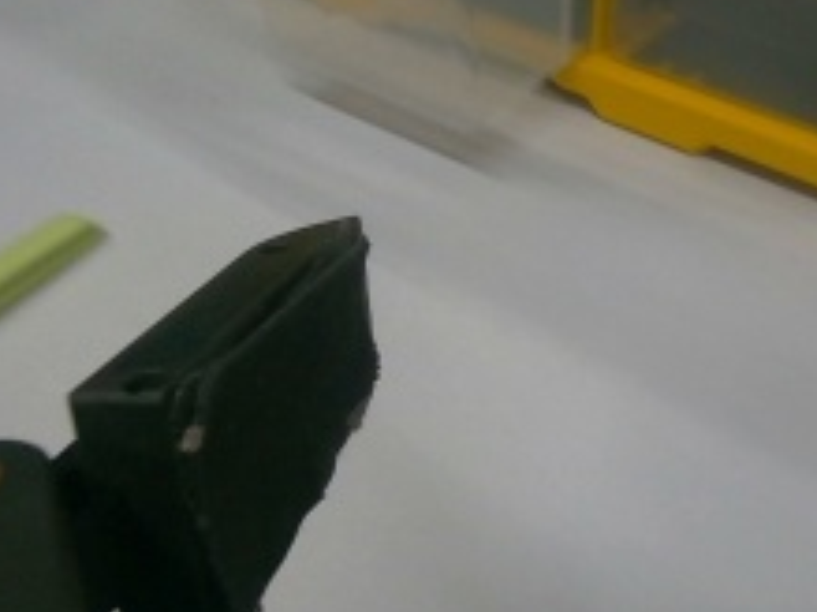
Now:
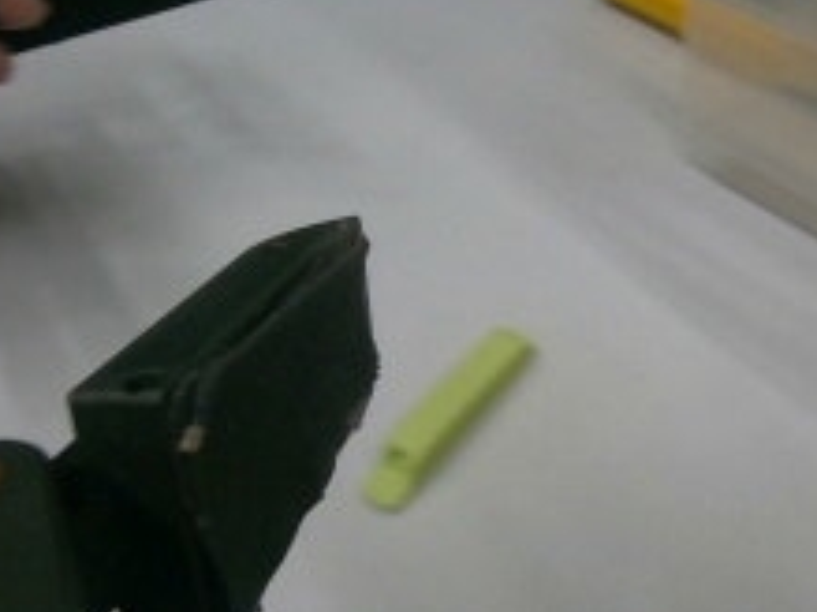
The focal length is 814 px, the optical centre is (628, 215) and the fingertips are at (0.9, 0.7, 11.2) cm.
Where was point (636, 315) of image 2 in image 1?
[210, 199]
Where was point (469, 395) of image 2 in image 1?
[15, 261]
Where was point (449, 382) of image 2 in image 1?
out of view
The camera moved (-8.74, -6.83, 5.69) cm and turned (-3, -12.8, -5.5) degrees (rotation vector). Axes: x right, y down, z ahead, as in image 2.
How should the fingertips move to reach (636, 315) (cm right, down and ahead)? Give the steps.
Same point in image 1: (210, 199)
Lens distortion: small
Without the rotation = (210, 199) rotated by (3, 12.8, 5.5) degrees = (423, 131)
Shift in x = 423 - 636 = -213 px
Pixels from centre = 423 - 628 = -205 px
Depth = (focal length * move right - pixels from centre * move ahead) / shift = (814 * (-8.74) - (-205) * 5.69) / (-213) = (-7114.36 - (-1166.45)) / (-213) = -5947.91 / (-213) = 27.9 cm
Right of the camera = (x - centre x) * depth / focal length = (636 - 628) * 27.9 / 814 = 0.3 cm
Down from the camera = (y - centre y) * depth / focal length = (315 - 215) * 27.9 / 814 = 3.4 cm
From the fingertips = (right, down, depth) - fingertips = (0.3, 3.4, 27.9) - (0.9, 0.7, 11.2) = (-0.6, 2.7, 16.7) cm
Would closing now pinch that exact spot? no
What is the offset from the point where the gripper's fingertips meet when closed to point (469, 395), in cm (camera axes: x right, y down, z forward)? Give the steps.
Same point in image 1: (15, 261)
Lens distortion: small
Without the rotation = (15, 261) rotated by (3, 12.8, 5.5) degrees = (263, 172)
Shift in y = 172 - 395 = -223 px
Pixels from centre = 172 - 215 = -43 px
Depth = (focal length * move down - pixels from centre * move ahead) / shift = (814 * (-6.83) - (-43) * 5.69) / (-223) = (-5559.62 - (-244.67)) / (-223) = -5314.95 / (-223) = 23.8 cm
Right of the camera = (x - centre x) * depth / focal length = (469 - 628) * 23.8 / 814 = -4.6 cm
Down from the camera = (y - centre y) * depth / focal length = (395 - 215) * 23.8 / 814 = 5.3 cm
From the fingertips = (right, down, depth) - fingertips = (-4.6, 5.3, 23.8) - (0.9, 0.7, 11.2) = (-5.5, 4.6, 12.6) cm
Would closing now pinch that exact spot? no
